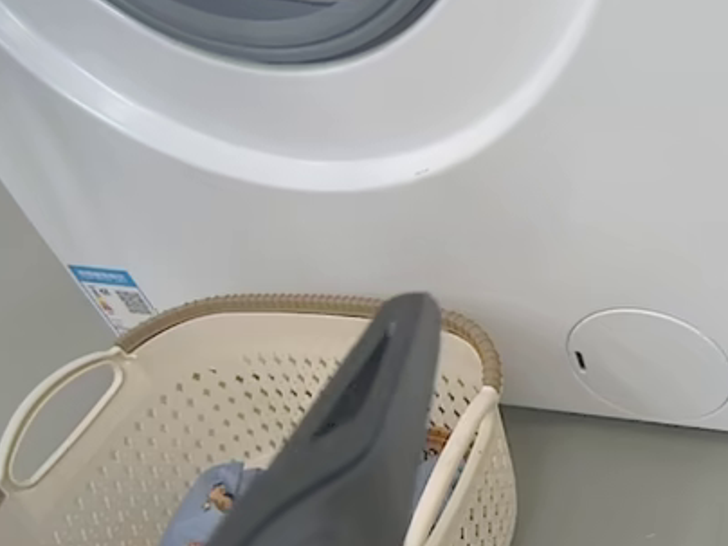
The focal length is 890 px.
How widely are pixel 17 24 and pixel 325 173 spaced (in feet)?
0.69

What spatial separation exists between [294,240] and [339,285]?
4.2 centimetres

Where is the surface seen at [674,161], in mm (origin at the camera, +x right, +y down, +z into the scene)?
(146, -52, 410)

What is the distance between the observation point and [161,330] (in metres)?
0.64

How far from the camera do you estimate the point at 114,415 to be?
2.059ft

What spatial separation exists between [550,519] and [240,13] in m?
0.35

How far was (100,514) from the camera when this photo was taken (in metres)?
0.62

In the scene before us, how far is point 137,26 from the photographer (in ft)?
1.82

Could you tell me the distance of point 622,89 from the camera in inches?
15.59

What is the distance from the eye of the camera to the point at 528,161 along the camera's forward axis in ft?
1.50

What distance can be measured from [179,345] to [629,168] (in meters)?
0.34

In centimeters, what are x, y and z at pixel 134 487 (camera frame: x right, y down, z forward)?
(-14.0, 13.4, 63.6)

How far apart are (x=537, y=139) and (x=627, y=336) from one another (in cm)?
14.4

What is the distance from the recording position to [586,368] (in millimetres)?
556

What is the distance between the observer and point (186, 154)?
59.0cm

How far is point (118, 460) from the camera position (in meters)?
0.63

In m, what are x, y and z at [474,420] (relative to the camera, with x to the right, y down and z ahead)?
(0.054, 0.073, 0.452)
